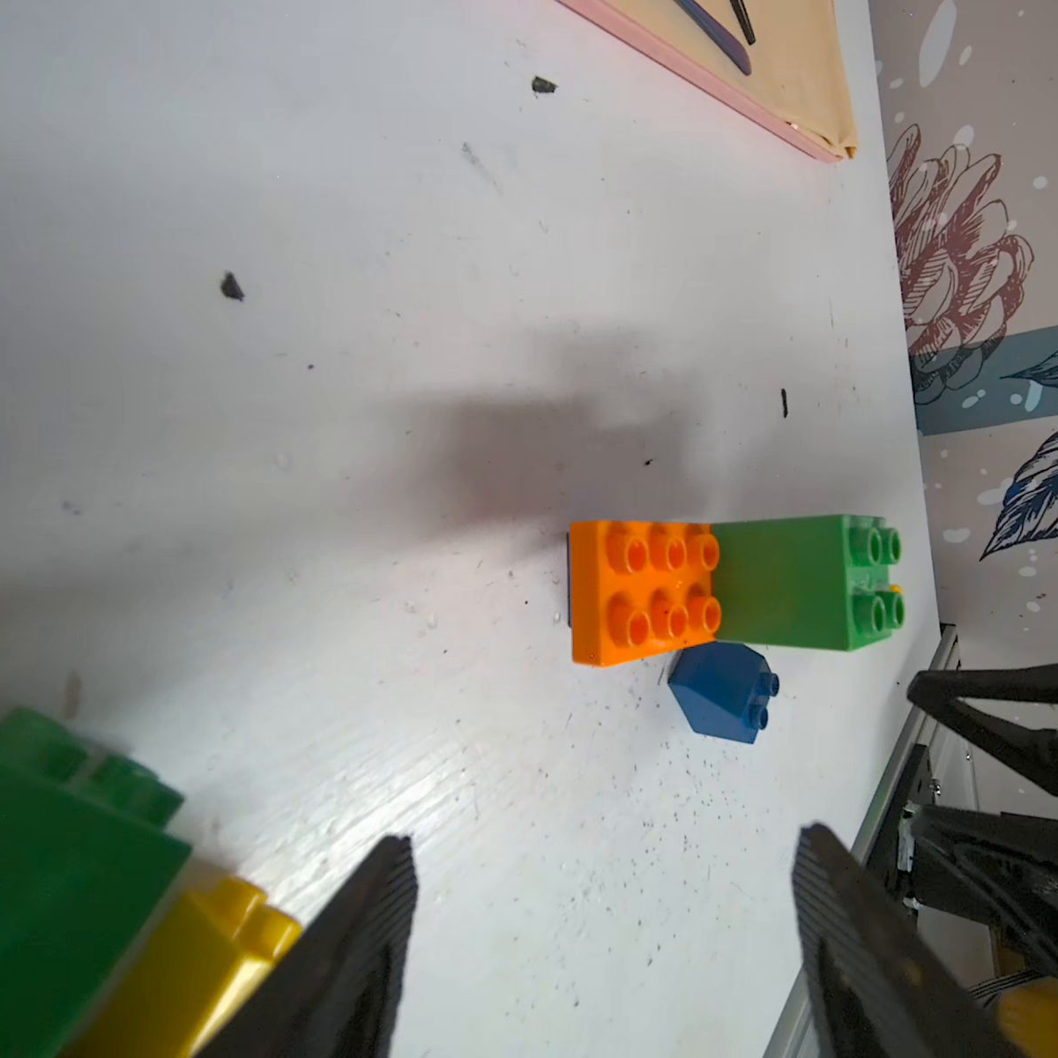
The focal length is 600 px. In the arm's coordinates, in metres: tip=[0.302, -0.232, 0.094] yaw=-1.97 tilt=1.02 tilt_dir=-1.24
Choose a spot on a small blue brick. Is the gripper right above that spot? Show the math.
Small blue brick: at (722, 681)
Spot straight below the gripper: (347, 769)
Offset right in the image ≈ 0.145 m
Offset up in the image ≈ 0.008 m
Image right, in the arm's axes = (cos(yaw), sin(yaw)) = (cos(-1.97), sin(-1.97)) = (-0.389, -0.921)
Image up, in the arm's axes = (-sin(yaw), cos(yaw)) = (0.921, -0.389)
Move = offset right × image right + offset up × image up = 0.145 × (-0.389, -0.921) + 0.008 × (0.921, -0.389) = (-0.049, -0.137) m
Target = tip + move = (0.302, -0.232) + (-0.049, -0.137) = (0.253, -0.369) m
Distance to move = √((-0.049)² + (-0.137)²) = 0.145 m
Lined up (within 0.02 m)? 0.145 ≥ 0.02, so no
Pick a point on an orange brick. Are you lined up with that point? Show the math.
Orange brick: at (645, 607)
Spot straight below the gripper: (347, 769)
Offset right in the image ≈ 0.042 m
Offset up in the image ≈ 0.036 m
Image right, in the arm's axes = (cos(yaw), sin(yaw)) = (cos(-1.97), sin(-1.97)) = (-0.389, -0.921)
Image up, in the arm's axes = (-sin(yaw), cos(yaw)) = (0.921, -0.389)
Move = offset right × image right + offset up × image up = 0.042 × (-0.389, -0.921) + 0.036 × (0.921, -0.389) = (0.017, -0.053) m
Target = tip + move = (0.302, -0.232) + (0.017, -0.053) = (0.319, -0.285) m
Distance to move = √(0.017² + (-0.053)²) = 0.056 m
Lined up (within 0.02 m)? 0.056 ≥ 0.02, so no
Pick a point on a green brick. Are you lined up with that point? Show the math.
Green brick: at (805, 570)
Spot straight below the gripper: (347, 769)
Offset right in the image ≈ 0.077 m
Offset up in the image ≈ 0.046 m
Image right, in the arm's axes = (cos(yaw), sin(yaw)) = (cos(-1.97), sin(-1.97)) = (-0.389, -0.921)
Image up, in the arm's axes = (-sin(yaw), cos(yaw)) = (0.921, -0.389)
Move = offset right × image right + offset up × image up = 0.077 × (-0.389, -0.921) + 0.046 × (0.921, -0.389) = (0.012, -0.089) m
Target = tip + move = (0.302, -0.232) + (0.012, -0.089) = (0.314, -0.321) m
Distance to move = √(0.012² + (-0.089)²) = 0.090 m
Lined up (within 0.02 m)? 0.090 ≥ 0.02, so no
